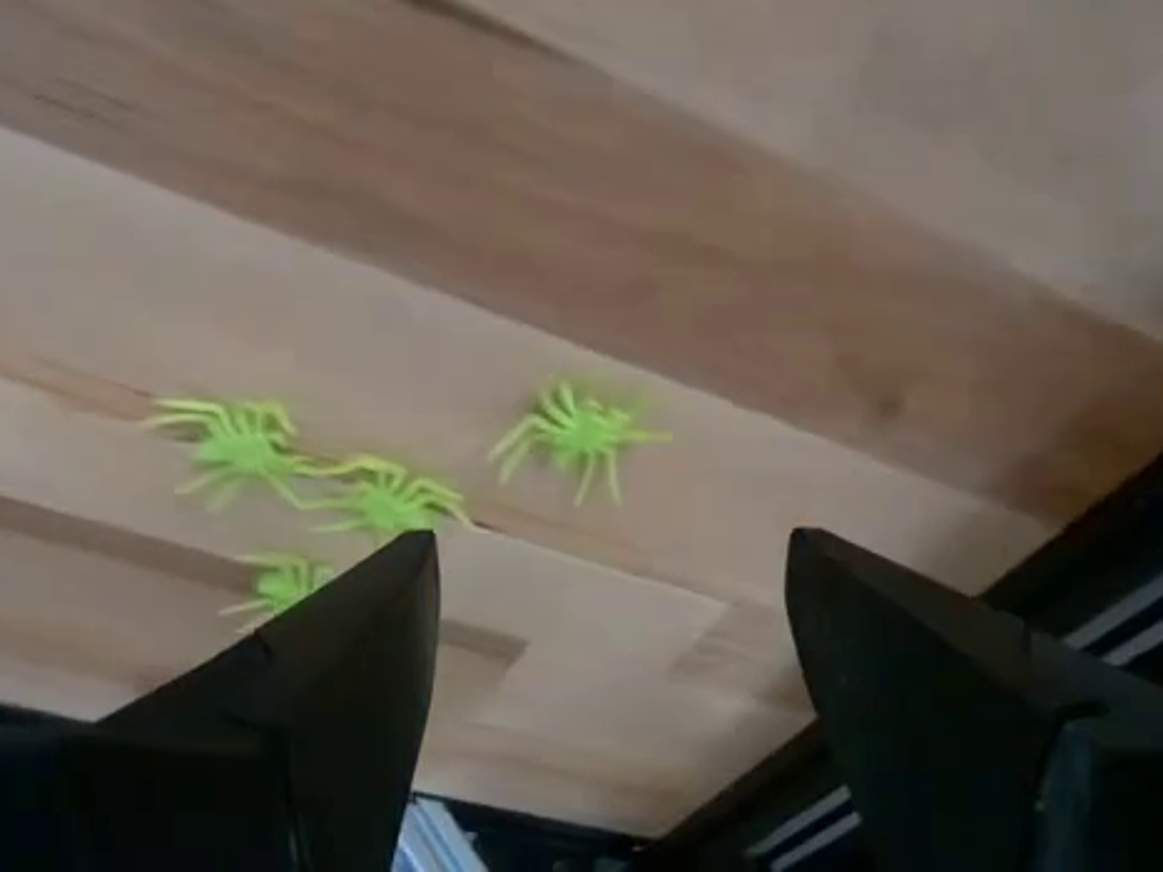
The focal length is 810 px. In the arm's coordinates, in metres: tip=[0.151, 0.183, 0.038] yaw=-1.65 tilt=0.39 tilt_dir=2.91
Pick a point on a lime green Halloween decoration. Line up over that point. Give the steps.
Lime green Halloween decoration: pixel (579, 427)
Where the gripper would land: (626, 353)
Gap right in the picture: about -0.008 m
Gap up in the picture: about -0.018 m
Picture right, in the arm's axes = (cos(yaw), sin(yaw)) = (cos(-1.65), sin(-1.65)) = (-0.079, -0.997)
Picture up, in the arm's axes = (-sin(yaw), cos(yaw)) = (0.997, -0.079)
Move = gap right * picture right + gap up * picture up = -0.008 * (-0.079, -0.997) + (-0.018) * (0.997, -0.079) = (-0.017, 0.009) m
New position = tip + move = (0.151, 0.183) + (-0.017, 0.009) = (0.134, 0.192) m
Distance to move = sqrt((-0.017)^2 + 0.009^2) = 0.019 m
Lined up before the move (within 0.02 m)? 0.019 < 0.02, so yes
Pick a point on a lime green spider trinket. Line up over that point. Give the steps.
Lime green spider trinket: pixel (242, 427)
Where the gripper would land: (626, 353)
Gap right in the picture: about -0.073 m
Gap up in the picture: about -0.019 m
Picture right, in the arm's axes = (cos(yaw), sin(yaw)) = (cos(-1.65), sin(-1.65)) = (-0.079, -0.997)
Picture up, in the arm's axes = (-sin(yaw), cos(yaw)) = (0.997, -0.079)
Move = gap right * picture right + gap up * picture up = -0.073 * (-0.079, -0.997) + (-0.019) * (0.997, -0.079) = (-0.013, 0.074) m
New position = tip + move = (0.151, 0.183) + (-0.013, 0.074) = (0.138, 0.257) m
Distance to move = sqrt((-0.013)^2 + 0.074^2) = 0.075 m
Lined up before the move (within 0.02 m)? 0.075 >= 0.02, so no
